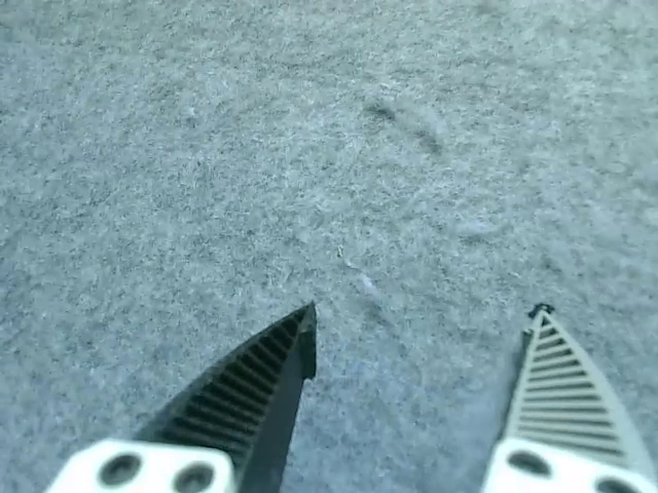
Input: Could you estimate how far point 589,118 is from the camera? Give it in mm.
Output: 171
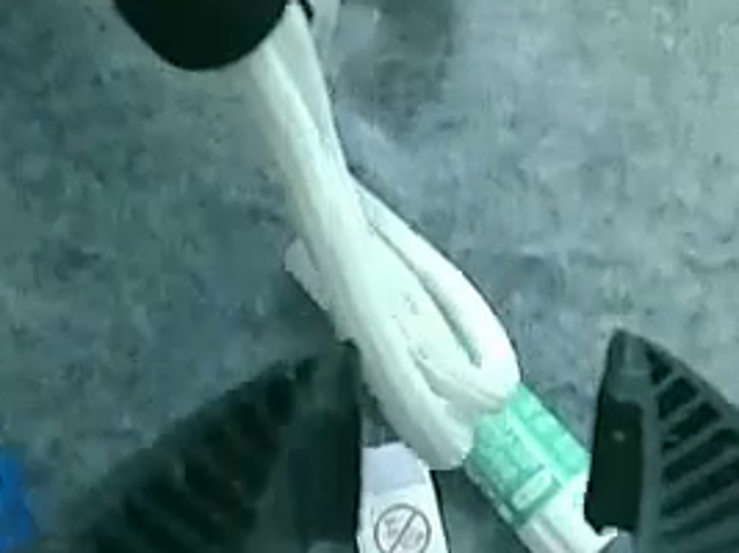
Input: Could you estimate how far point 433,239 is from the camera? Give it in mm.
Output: 258
